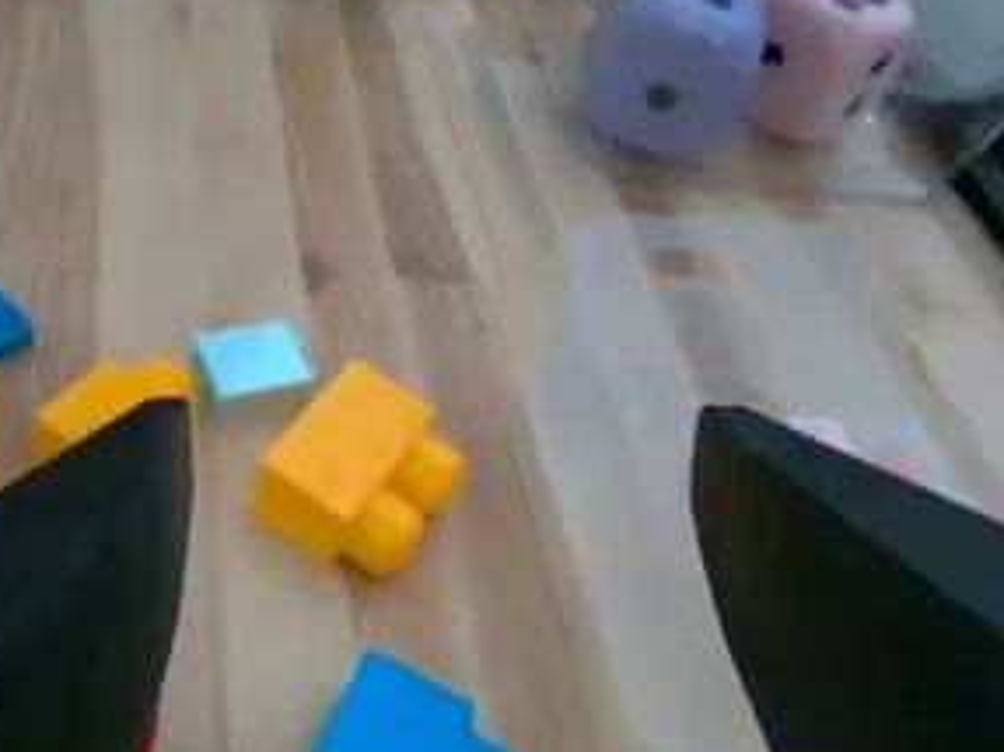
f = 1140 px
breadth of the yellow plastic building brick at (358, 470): 2 inches
